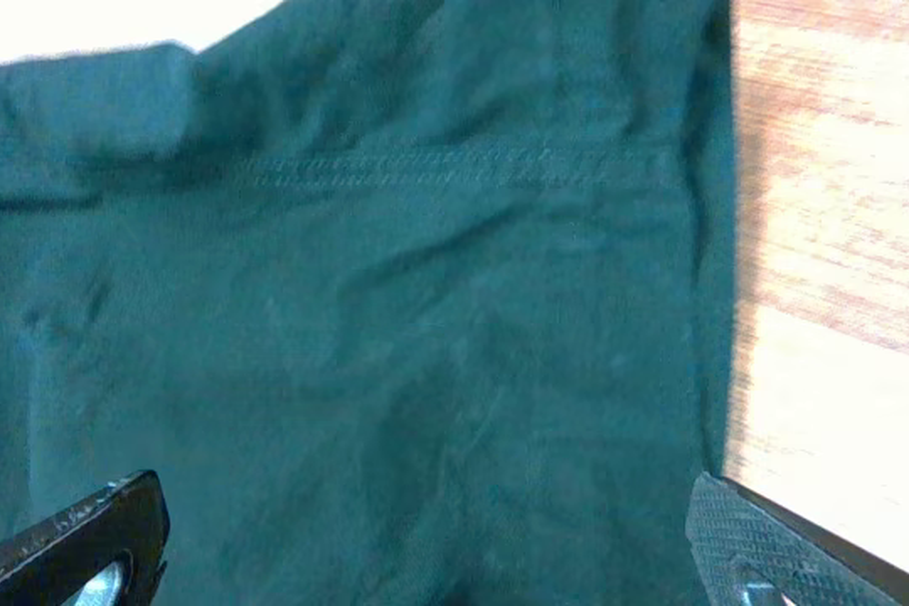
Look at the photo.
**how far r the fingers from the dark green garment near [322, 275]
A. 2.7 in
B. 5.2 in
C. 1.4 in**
B. 5.2 in

